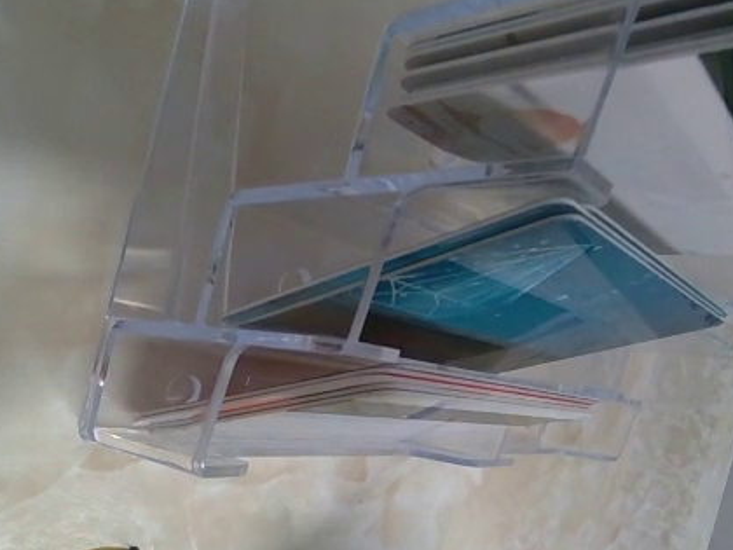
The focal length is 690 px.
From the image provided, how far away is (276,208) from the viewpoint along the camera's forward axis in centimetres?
14.4

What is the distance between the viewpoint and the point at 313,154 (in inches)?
5.87

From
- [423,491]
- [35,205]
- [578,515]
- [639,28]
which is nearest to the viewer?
[639,28]

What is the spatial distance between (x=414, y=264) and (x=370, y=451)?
10.3 centimetres

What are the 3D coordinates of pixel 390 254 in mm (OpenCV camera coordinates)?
(3, -2, 84)

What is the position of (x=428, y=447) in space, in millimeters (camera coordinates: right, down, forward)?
(19, 52, 205)

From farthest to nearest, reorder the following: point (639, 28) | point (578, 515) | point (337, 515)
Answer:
point (578, 515) → point (337, 515) → point (639, 28)

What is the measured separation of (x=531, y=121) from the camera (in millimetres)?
84

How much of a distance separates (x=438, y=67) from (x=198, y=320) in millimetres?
62

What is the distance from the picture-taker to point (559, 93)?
0.255 ft

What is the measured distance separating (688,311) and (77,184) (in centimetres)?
11.0

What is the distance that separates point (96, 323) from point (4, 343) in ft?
0.053

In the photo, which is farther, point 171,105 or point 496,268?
point 171,105

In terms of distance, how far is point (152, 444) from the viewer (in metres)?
0.129

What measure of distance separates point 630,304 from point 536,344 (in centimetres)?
2.1

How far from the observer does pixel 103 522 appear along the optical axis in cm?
12.3

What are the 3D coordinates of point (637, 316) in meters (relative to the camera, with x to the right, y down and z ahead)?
(0.047, 0.008, 0.124)

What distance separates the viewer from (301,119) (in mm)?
145

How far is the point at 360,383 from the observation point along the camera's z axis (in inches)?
3.73

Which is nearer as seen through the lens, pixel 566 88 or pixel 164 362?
pixel 566 88

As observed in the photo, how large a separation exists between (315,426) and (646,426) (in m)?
0.316

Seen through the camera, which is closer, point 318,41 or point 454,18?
point 454,18

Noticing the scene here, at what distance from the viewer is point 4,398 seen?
0.105 metres
